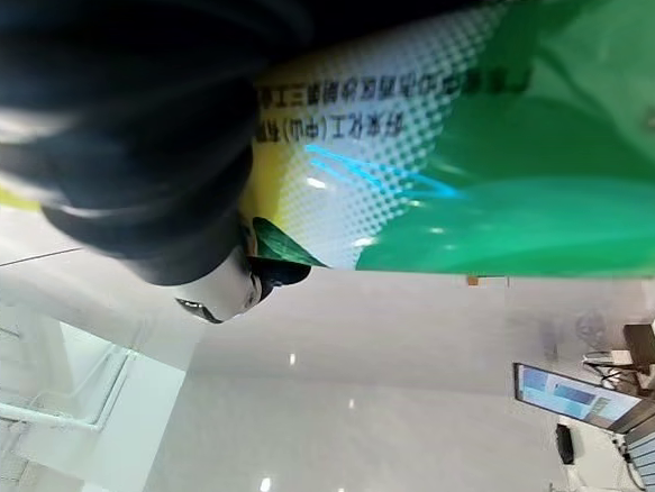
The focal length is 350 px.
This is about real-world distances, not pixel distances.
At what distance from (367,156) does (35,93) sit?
60mm

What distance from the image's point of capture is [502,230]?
3.06 inches

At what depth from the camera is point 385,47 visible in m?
0.07

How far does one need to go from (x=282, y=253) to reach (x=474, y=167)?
0.159 feet

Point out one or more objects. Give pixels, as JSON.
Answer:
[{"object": "tube", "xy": [505, 153]}]

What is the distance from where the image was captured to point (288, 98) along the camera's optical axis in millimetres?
77

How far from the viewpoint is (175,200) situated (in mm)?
66

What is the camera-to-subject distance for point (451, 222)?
0.08 metres

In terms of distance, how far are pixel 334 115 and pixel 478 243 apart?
4.3 centimetres

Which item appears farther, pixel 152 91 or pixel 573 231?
pixel 573 231

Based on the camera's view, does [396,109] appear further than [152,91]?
Yes

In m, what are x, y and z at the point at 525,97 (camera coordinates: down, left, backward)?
(-0.024, -0.032, -0.061)

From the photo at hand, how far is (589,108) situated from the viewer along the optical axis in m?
0.06

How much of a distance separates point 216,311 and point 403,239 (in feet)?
0.18

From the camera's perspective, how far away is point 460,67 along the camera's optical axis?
0.226ft

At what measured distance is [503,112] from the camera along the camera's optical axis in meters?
0.07

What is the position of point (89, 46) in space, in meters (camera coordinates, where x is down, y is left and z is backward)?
(-0.026, 0.032, -0.047)
